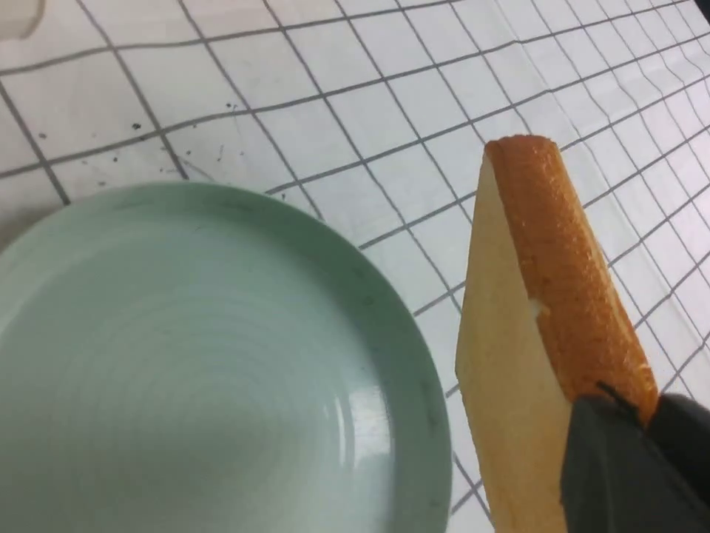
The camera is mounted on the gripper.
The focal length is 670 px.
i need the depth for the plate located at (x=174, y=355)
Answer: Approx. 0.246 m.
What's the distance from my viewpoint to the surface at (x=664, y=200)?
Answer: Approx. 0.551 m.
the camera and the surface at (x=60, y=226) less than 0.5 m apart?
Answer: Yep.
Looking at this photo, what's the depth of the surface at (x=643, y=326)?
Answer: Approx. 0.455 m.
